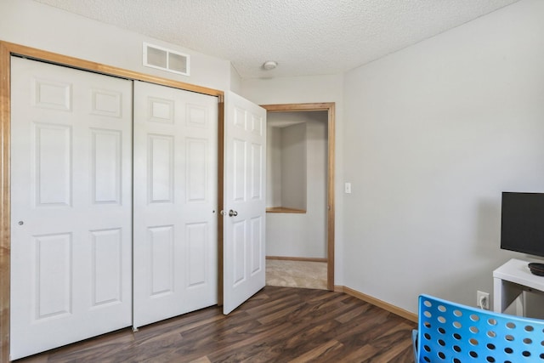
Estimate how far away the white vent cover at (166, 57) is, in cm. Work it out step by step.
Endpoints: (143, 53), (189, 66)
Real size ≈ 41.6 cm
Apparent size = √((189 - 143)² + (66 - 53)²) = 48 px
Focal length ≈ 260 px
Distance from the camera = focal length × real size / apparent size = 260 × 41.6 / 48 = 225.3 cm
